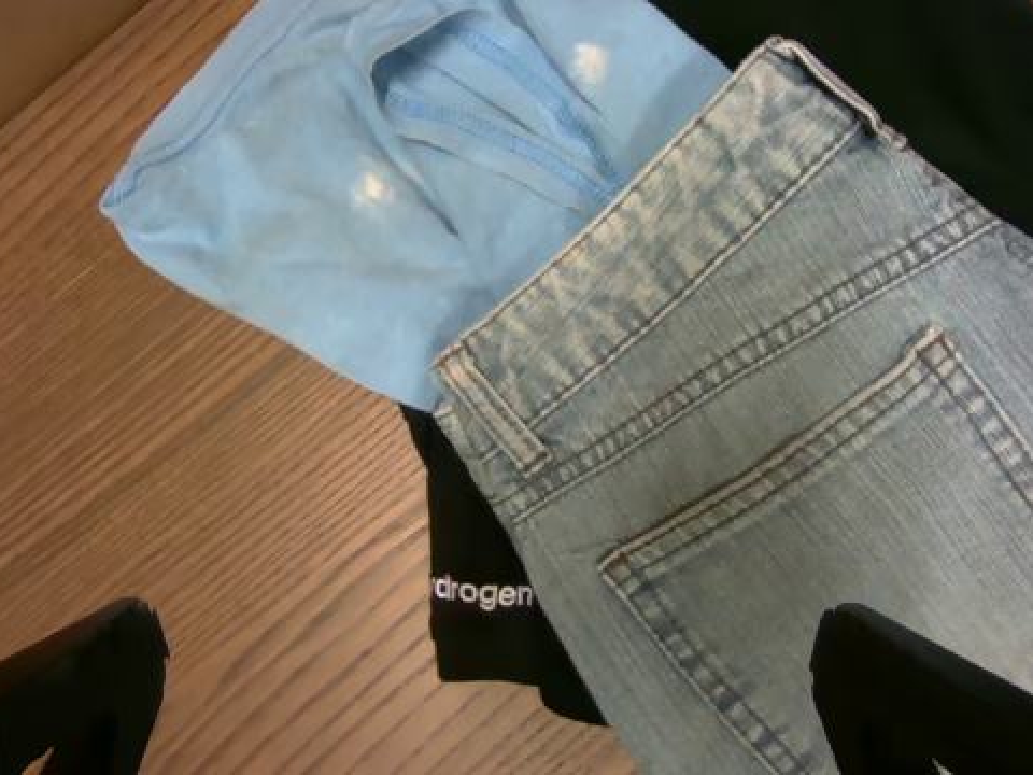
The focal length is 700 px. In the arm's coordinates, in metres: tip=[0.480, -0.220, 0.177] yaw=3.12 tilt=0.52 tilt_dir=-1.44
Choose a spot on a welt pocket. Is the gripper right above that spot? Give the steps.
Welt pocket: pixel (902, 515)
Where the gripper would land: (524, 523)
Gap right in the image ≈ 0.120 m
Gap up in the image ≈ 0.006 m
Image right, in the arm's axes = (cos(yaw), sin(yaw)) = (cos(3.12), sin(3.12)) = (-1.000, 0.022)
Image up, in the arm's axes = (-sin(yaw), cos(yaw)) = (-0.022, -1.000)
Move = gap right · image right + gap up · image up = 0.120 · (-1.000, 0.022) + 0.006 · (-0.022, -1.000) = (-0.120, -0.003) m
Goal = tip + move = (0.480, -0.220) + (-0.120, -0.003) = (0.360, -0.223) m
Distance to move = √((-0.120)² + (-0.003)²) = 0.120 m
Lined up (within 0.02 m)? 0.120 ≥ 0.02, so no
